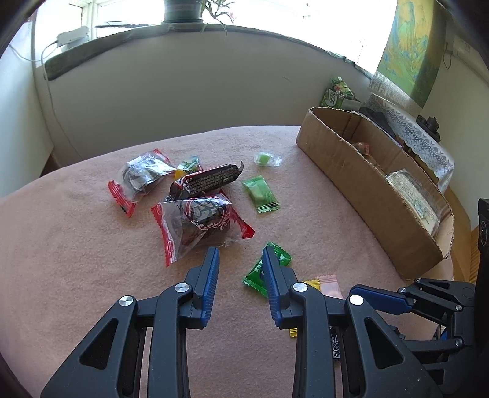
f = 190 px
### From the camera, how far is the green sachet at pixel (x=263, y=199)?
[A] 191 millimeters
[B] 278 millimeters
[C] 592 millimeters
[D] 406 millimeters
[A] 191 millimeters

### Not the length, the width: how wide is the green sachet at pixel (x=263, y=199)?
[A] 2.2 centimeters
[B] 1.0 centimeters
[A] 2.2 centimeters

